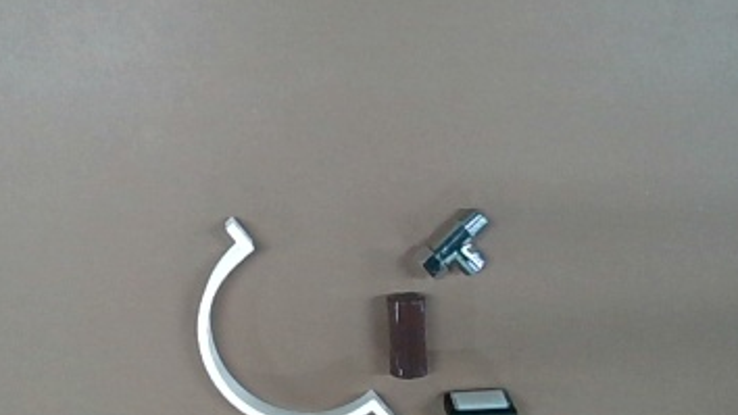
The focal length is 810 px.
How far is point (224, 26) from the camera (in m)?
0.594
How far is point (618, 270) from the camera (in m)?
0.615
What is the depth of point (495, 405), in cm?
60.9
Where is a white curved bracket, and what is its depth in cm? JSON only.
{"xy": [263, 411], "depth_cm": 62.9}
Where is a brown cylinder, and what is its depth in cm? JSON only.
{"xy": [407, 309], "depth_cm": 60.0}
